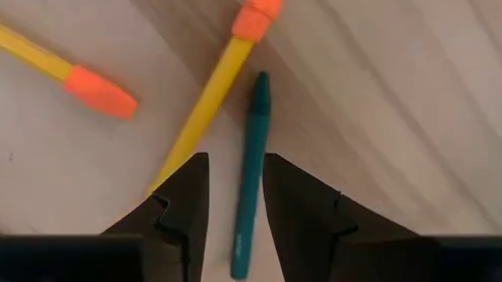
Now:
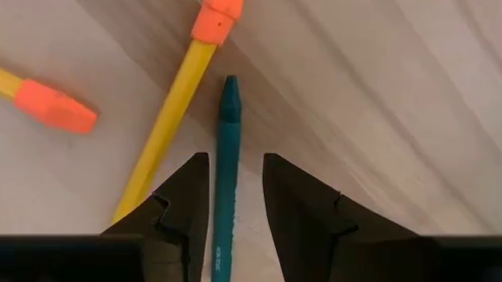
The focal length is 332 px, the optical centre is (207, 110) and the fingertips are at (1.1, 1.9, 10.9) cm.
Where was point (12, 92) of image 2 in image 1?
[63, 76]
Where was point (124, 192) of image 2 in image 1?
[157, 176]
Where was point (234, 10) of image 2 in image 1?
[272, 10]
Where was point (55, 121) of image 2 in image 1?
[99, 106]
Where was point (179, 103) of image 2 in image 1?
[216, 94]
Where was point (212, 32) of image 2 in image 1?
[251, 29]
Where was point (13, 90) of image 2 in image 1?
[64, 74]
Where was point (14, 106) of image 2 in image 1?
[64, 90]
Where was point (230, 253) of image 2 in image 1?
[250, 239]
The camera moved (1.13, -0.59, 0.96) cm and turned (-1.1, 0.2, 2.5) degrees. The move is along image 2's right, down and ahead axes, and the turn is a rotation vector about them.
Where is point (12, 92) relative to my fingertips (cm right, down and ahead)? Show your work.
Match in image 1: (63, 76)
Lens distortion: small
With the camera's turn undone = (63, 76) rotated by (1.1, -0.2, -2.5) degrees = (60, 76)
Parallax in x = 60 - 12 = 48 px
Pixels from centre = 60 - 207 = -147 px
Depth = (focal length × move right - pixels from centre × move ahead) / parallax = (332 × 1.13 - (-147) × 0.96) / 48 = (375.16 - (-141.12)) / 48 = 516.28 / 48 = 10.8 cm
Right of the camera = (x - centre x) × depth / focal length = (12 - 207) × 10.8 / 332 = -6.3 cm
Down from the camera = (y - centre y) × depth / focal length = (92 - 110) × 10.8 / 332 = -0.6 cm
From the fingertips = (right, down, depth) - fingertips = (-6.3, -0.6, 10.8) - (1.1, 1.9, 10.9) = (-7.4, -2.5, -0.1) cm
Between the fingers? no
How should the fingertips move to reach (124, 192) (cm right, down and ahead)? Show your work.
Match in image 1: (157, 176)
Lens distortion: small
With the camera's turn undone = (157, 176) rotated by (1.1, -0.2, -2.5) degrees = (159, 172)
Parallax in x = 159 - 124 = 35 px
Pixels from centre = 159 - 207 = -48 px
Depth = (focal length × move right - pixels from centre × move ahead) / parallax = (332 × 1.13 - (-48) × 0.96) / 35 = (375.16 - (-46.08)) / 35 = 421.24 / 35 = 12.0 cm
Right of the camera = (x - centre x) × depth / focal length = (124 - 207) × 12.0 / 332 = -3.0 cm
Down from the camera = (y - centre y) × depth / focal length = (192 - 110) × 12.0 / 332 = 3.0 cm
From the fingertips = (right, down, depth) - fingertips = (-3.0, 3.0, 12.0) - (1.1, 1.9, 10.9) = (-4.1, 1.1, 1.1) cm
Between the fingers? maybe
